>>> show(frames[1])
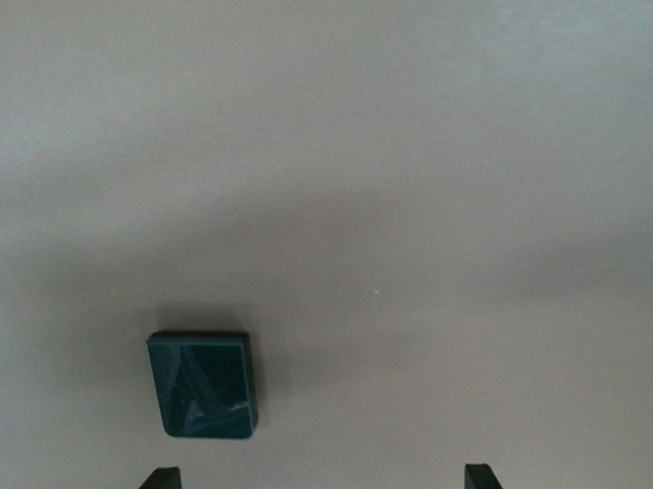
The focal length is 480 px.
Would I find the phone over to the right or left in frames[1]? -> left
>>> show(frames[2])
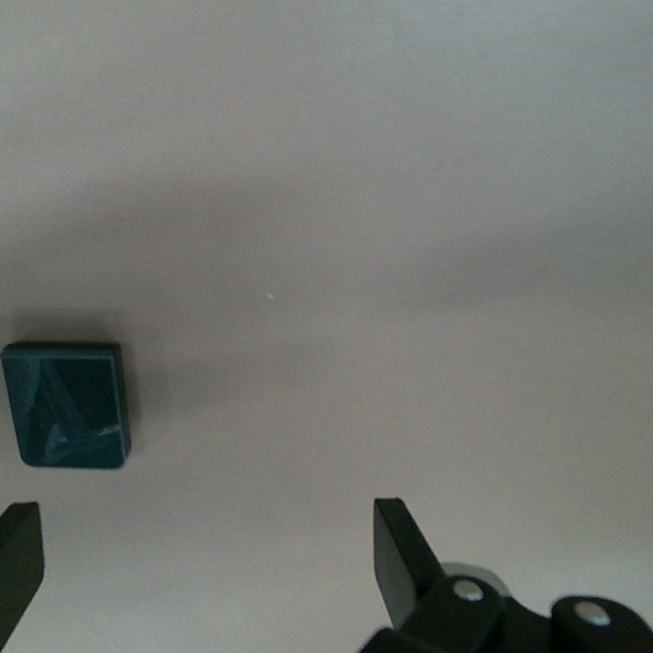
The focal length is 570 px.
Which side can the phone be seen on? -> left
